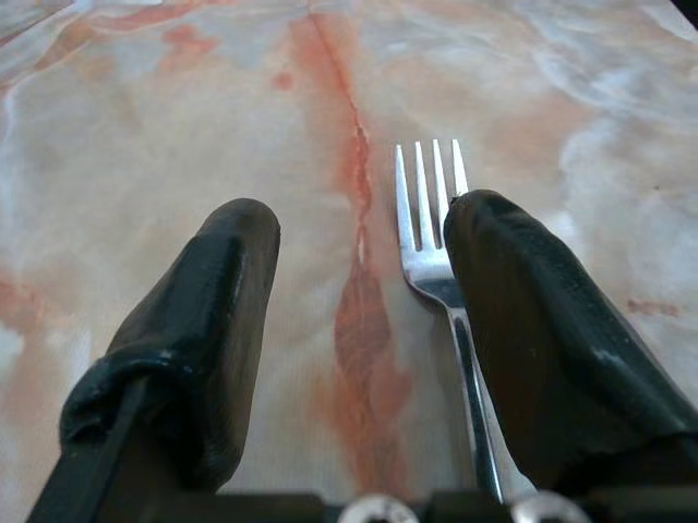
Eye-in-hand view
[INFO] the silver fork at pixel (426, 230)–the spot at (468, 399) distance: 5 cm
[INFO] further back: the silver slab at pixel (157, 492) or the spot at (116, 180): can't see any silver slab
